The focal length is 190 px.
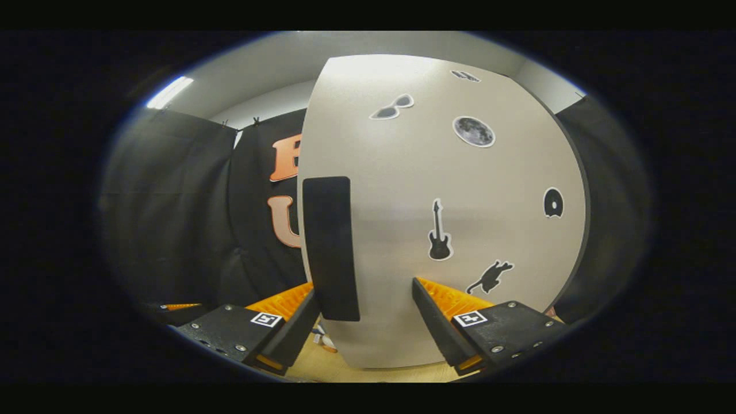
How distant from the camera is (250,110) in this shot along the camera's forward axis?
979 mm

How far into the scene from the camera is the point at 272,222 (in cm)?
84.7

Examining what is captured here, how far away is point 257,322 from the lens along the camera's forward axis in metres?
0.066

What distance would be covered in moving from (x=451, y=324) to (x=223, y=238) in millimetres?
1126

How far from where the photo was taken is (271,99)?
1014 mm

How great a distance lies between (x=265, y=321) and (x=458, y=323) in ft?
0.329

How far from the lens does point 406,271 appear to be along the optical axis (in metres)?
0.164

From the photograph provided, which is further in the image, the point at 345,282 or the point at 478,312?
the point at 345,282

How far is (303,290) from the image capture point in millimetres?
130

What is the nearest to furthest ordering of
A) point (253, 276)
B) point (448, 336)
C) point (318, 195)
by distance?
point (448, 336)
point (318, 195)
point (253, 276)

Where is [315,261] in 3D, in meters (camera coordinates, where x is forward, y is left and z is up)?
(0.127, 0.039, -0.042)

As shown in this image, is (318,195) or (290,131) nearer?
(318,195)

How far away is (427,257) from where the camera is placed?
16.3cm

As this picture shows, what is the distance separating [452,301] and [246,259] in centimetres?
102.2

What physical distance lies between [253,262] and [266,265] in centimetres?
7.6

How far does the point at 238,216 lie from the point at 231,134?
2.230 ft

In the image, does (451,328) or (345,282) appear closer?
(451,328)

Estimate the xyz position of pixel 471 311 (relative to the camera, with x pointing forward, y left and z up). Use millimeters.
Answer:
(84, -63, -70)

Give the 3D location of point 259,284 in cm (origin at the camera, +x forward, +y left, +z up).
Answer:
(78.9, 59.2, -44.6)

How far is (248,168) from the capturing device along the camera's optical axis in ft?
2.861

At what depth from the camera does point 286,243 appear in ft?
2.729

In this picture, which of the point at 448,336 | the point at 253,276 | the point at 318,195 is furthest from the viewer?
the point at 253,276

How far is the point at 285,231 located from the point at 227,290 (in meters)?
0.623
